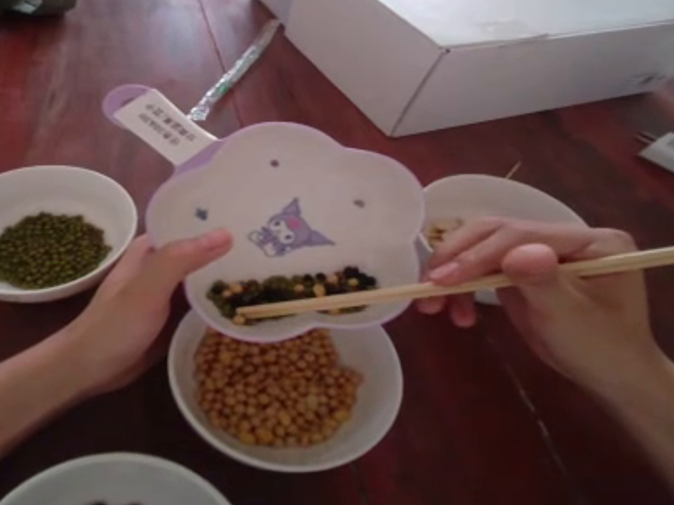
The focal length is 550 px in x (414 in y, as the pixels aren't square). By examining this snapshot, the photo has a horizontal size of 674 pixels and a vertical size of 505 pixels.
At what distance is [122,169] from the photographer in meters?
0.42

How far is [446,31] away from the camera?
413mm

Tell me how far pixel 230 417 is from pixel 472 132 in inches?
15.24

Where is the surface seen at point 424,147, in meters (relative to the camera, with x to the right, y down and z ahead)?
(0.079, -0.125, 0.512)

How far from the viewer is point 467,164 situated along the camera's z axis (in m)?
0.51

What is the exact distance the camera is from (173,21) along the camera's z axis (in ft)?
1.80

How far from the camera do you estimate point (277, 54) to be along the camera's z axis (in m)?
0.55

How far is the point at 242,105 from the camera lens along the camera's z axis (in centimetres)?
49.3

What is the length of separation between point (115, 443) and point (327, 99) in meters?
0.40

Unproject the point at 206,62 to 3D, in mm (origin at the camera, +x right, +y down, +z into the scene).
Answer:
(-127, -254, 516)

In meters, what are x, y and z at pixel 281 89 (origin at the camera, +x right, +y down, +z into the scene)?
(-0.049, -0.211, 0.520)

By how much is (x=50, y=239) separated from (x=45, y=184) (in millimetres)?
50

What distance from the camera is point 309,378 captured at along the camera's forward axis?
347mm

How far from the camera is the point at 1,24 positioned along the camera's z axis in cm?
47.5

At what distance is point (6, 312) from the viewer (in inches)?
13.37
